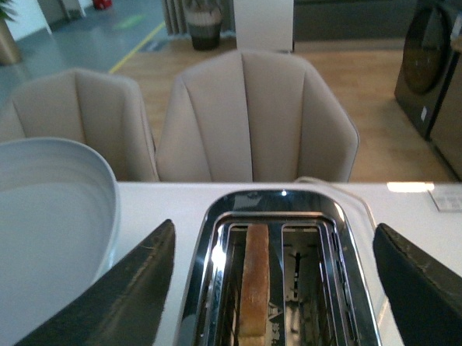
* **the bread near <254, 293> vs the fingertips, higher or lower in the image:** lower
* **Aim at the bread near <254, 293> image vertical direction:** down
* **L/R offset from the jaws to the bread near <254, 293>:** left by 0.4 centimeters
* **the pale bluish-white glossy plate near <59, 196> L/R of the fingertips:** left
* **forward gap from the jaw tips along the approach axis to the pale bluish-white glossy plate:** 9.9 centimeters
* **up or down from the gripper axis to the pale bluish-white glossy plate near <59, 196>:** down
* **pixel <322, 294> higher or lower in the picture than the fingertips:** lower
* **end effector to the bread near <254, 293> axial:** 7.4 centimeters
